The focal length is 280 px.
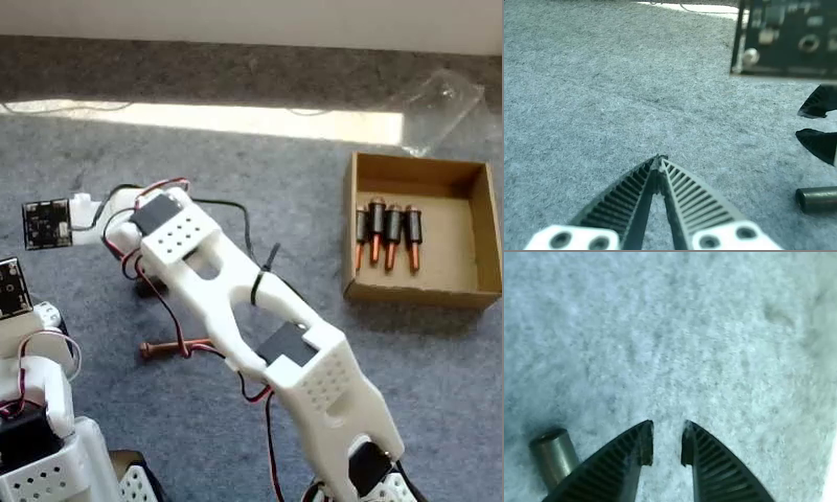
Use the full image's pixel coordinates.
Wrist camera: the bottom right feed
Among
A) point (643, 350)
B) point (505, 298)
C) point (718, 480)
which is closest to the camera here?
point (718, 480)

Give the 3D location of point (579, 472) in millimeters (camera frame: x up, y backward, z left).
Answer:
(-31, -91, 29)

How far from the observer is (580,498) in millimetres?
81

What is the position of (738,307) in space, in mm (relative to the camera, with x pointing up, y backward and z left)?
(43, -173, -42)

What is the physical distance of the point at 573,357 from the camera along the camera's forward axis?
13.9 cm

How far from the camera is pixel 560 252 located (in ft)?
0.427

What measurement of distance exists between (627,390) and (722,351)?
63 mm

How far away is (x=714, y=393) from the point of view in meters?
0.174

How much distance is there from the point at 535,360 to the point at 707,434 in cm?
8.7

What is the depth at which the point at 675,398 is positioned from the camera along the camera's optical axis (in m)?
0.164

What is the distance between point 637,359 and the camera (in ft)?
0.498

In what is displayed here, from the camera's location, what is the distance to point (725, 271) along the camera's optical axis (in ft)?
0.544

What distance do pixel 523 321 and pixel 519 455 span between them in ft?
0.209

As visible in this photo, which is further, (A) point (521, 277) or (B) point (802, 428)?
(B) point (802, 428)

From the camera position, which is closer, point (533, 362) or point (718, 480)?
point (718, 480)

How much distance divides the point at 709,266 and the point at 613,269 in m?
0.056

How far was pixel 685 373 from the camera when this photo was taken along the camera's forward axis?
165 millimetres
